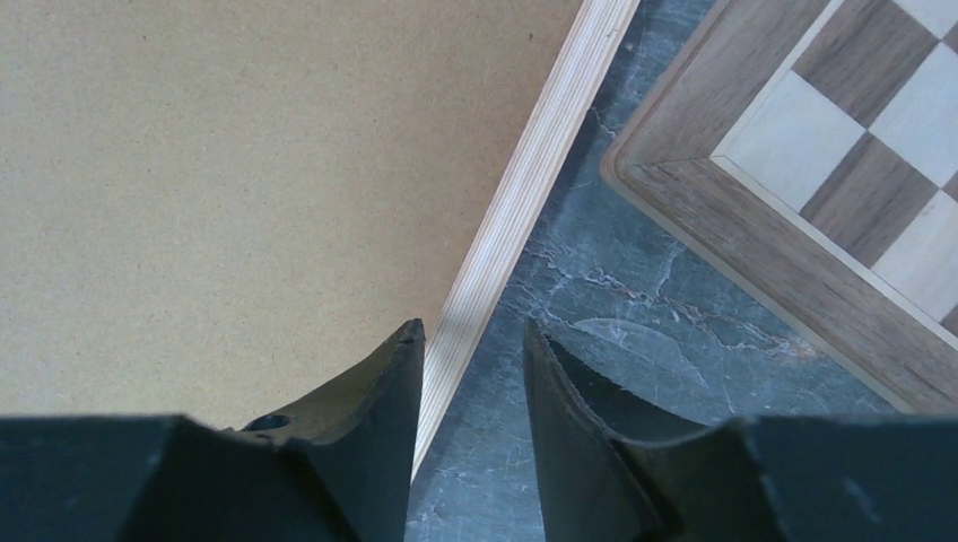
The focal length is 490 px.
Give the along-axis distance from the fingertip plane to the brown backing board at (660, 168). [mm]
Answer: About 36 mm.
What is the lateral distance, with direction, from the gripper tips to the brown backing board at (660, 168) (mm)?
Answer: It comes to 56 mm to the right.
